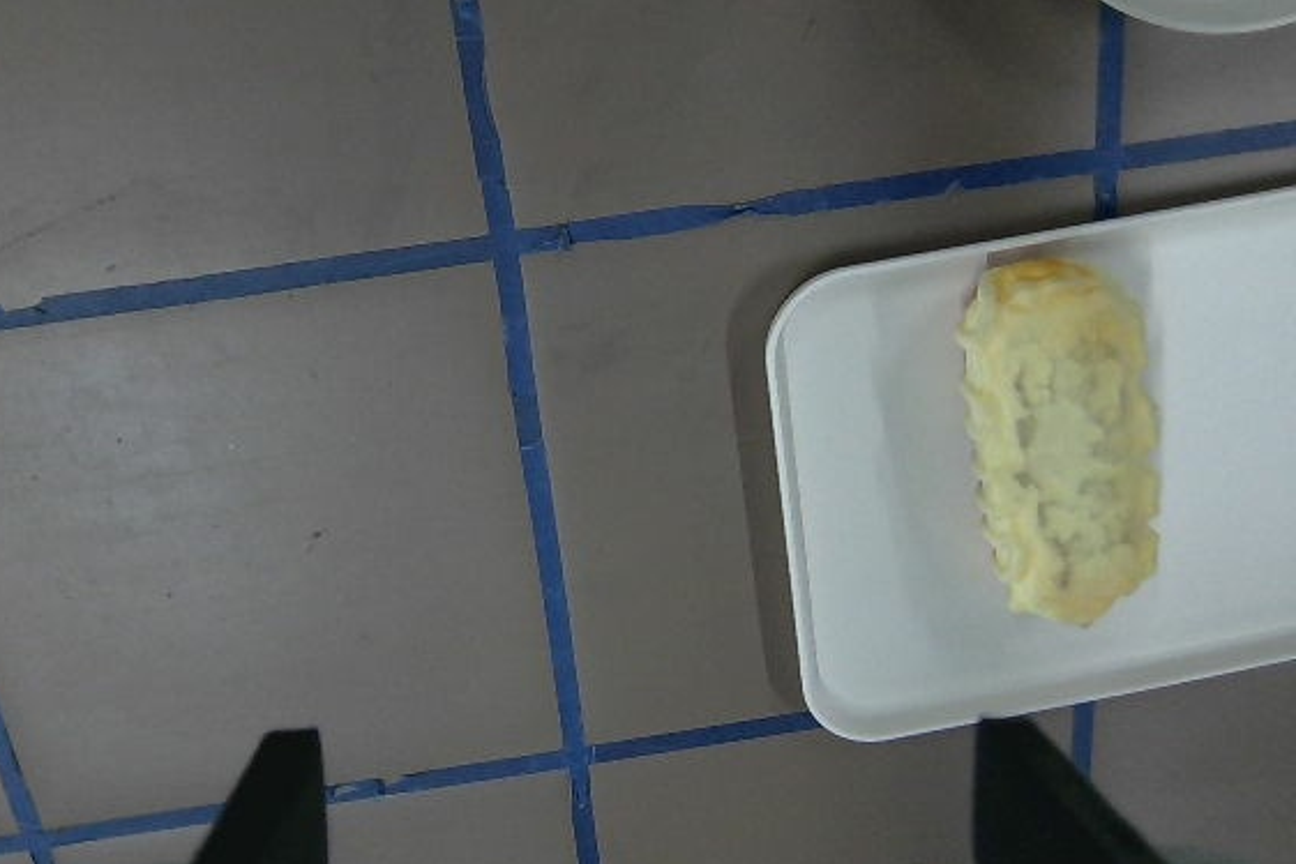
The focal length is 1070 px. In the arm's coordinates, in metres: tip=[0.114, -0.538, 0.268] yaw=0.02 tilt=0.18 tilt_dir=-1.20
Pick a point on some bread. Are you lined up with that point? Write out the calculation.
Bread: pixel (1061, 422)
Going straight down, the gripper lands at: (552, 332)
Offset right in the image ≈ 0.190 m
Offset up in the image ≈ -0.033 m
Image right, in the arm's axes = (cos(yaw), sin(yaw)) = (cos(0.02), sin(0.02)) = (1.000, 0.020)
Image up, in the arm's axes = (-sin(yaw), cos(yaw)) = (-0.020, 1.000)
Move = offset right × image right + offset up × image up = 0.190 × (1.000, 0.020) + (-0.033) × (-0.020, 1.000) = (0.191, -0.029) m
New position = tip + move = (0.114, -0.538) + (0.191, -0.029) = (0.305, -0.567) m
Length of the move = √(0.191² + (-0.029)²) = 0.193 m
Lined up (within 0.02 m)? 0.193 ≥ 0.02, so no
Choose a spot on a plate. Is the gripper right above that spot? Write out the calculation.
Plate: pixel (914, 646)
Going straight down, the gripper lands at: (552, 332)
Offset right in the image ≈ 0.160 m
Offset up in the image ≈ -0.153 m
Image right, in the arm's axes = (cos(yaw), sin(yaw)) = (cos(0.02), sin(0.02)) = (1.000, 0.020)
Image up, in the arm's axes = (-sin(yaw), cos(yaw)) = (-0.020, 1.000)
Move = offset right × image right + offset up × image up = 0.160 × (1.000, 0.020) + (-0.153) × (-0.020, 1.000) = (0.163, -0.150) m
New position = tip + move = (0.114, -0.538) + (0.163, -0.150) = (0.277, -0.688) m
Length of the move = √(0.163² + (-0.150)²) = 0.222 m
Lined up (within 0.02 m)? 0.222 ≥ 0.02, so no
